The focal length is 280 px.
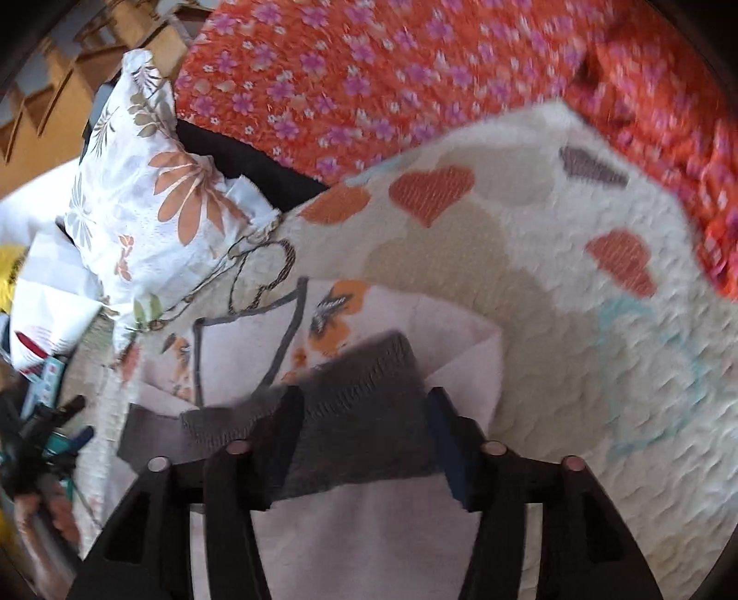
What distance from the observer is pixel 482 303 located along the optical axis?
0.166 metres

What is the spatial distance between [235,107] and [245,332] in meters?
0.298

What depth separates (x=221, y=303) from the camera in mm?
307

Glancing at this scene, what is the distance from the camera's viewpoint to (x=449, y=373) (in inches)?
5.46

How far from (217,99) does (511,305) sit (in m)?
0.411

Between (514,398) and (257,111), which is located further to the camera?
(257,111)

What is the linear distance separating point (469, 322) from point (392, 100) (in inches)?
12.10

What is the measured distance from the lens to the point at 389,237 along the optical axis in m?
0.230

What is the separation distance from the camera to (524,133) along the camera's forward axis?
0.236 m

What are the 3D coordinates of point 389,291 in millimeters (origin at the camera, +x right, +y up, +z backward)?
(18, 18, -197)

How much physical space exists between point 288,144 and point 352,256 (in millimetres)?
228

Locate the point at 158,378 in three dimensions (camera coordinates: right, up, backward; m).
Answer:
(-0.279, -0.083, -0.305)

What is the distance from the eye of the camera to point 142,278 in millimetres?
329

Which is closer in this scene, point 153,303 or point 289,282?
point 289,282

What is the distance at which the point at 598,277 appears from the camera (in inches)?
5.38

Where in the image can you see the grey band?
(364, 424)

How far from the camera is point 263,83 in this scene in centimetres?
24.8
